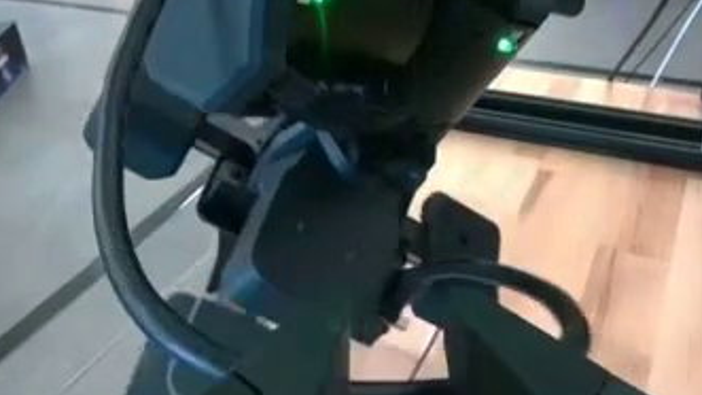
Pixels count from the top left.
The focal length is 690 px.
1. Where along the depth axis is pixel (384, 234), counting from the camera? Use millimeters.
233 millimeters
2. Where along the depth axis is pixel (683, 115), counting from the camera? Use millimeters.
726 millimeters
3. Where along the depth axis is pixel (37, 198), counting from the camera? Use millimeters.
2230 millimeters
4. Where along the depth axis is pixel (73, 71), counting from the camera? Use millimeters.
3081 millimeters
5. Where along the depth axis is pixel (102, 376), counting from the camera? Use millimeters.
1577 millimeters
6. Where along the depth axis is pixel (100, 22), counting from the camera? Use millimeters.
3581 millimeters
